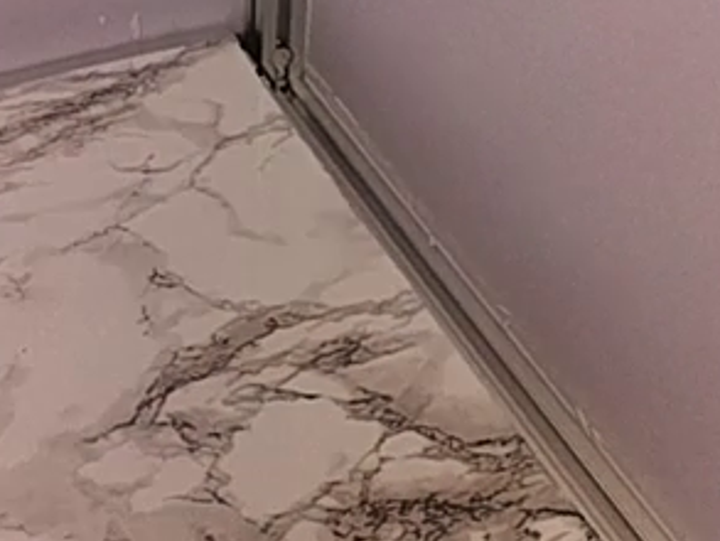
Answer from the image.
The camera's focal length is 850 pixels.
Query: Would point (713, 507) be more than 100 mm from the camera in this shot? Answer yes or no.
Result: yes
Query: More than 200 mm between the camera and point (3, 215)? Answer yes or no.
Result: yes
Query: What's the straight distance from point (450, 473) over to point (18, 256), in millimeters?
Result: 196
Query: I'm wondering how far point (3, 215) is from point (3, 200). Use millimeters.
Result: 11
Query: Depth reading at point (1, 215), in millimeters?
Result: 353
